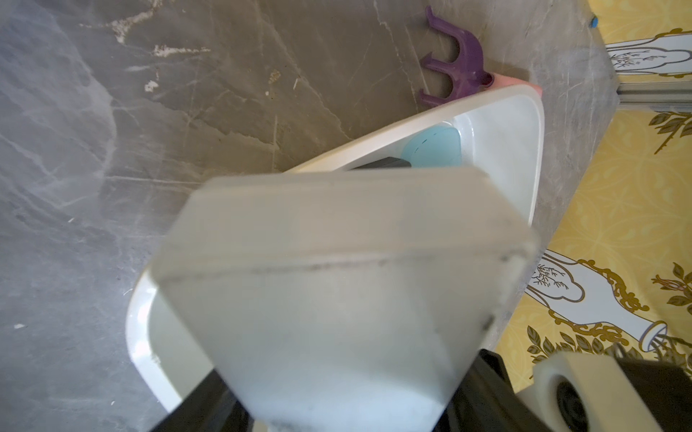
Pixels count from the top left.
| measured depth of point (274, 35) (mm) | 170 |
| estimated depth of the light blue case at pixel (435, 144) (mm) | 248 |
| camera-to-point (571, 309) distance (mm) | 575 |
